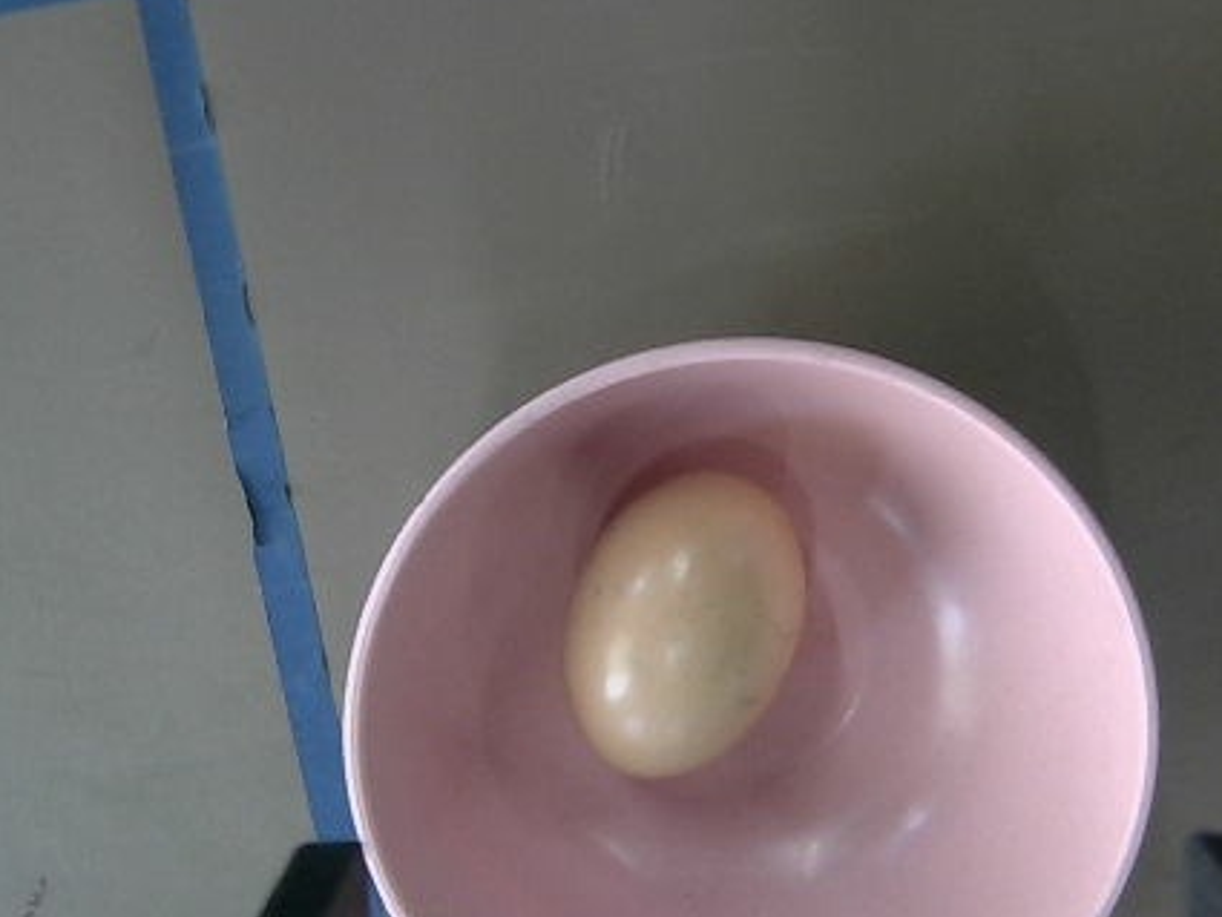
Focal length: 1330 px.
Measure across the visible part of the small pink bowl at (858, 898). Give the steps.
True size ≈ 13.2 cm
Edge pixels: (349, 708), (1154, 708)
Size in the image = 1154 - 349 = 805 px
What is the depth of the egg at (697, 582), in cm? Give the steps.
True size ≈ 5.8 cm
Edge pixels: (633, 775), (733, 475)
Size in the image = √((733 - 633)² + (775 - 475)²) = 316 px
Depth = focal length × true size / size in the image = 1330 × 5.8 / 316 = 24.4 cm
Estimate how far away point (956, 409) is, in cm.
21.4
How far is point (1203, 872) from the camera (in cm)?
13.9
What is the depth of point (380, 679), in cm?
22.4
